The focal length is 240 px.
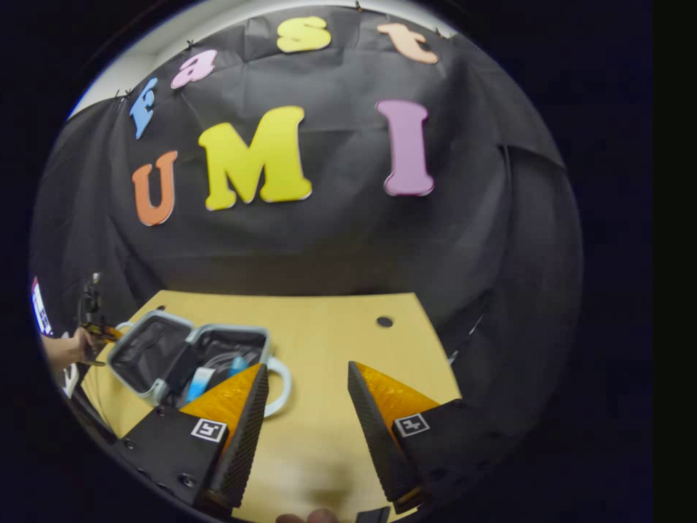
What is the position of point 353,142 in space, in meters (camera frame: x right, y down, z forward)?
(0.036, -0.412, 0.649)

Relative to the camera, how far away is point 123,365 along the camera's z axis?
1.237 feet

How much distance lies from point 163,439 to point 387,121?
826 mm

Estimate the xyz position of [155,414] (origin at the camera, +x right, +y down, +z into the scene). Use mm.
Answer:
(-74, 69, 52)

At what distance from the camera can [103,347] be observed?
1.449 feet

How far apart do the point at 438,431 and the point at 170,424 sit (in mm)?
101

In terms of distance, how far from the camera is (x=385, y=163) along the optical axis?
0.681m

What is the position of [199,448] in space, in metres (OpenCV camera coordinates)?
(-0.045, 0.070, 0.042)

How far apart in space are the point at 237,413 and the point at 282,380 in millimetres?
488

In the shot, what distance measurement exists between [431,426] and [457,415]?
0.013 m

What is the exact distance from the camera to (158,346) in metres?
0.488

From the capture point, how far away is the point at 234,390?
95 millimetres

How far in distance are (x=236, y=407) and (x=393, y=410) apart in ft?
0.238

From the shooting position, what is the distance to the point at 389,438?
64 millimetres

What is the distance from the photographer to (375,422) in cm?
7.8

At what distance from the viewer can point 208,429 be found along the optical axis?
5.4 centimetres

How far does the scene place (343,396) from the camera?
0.470 metres
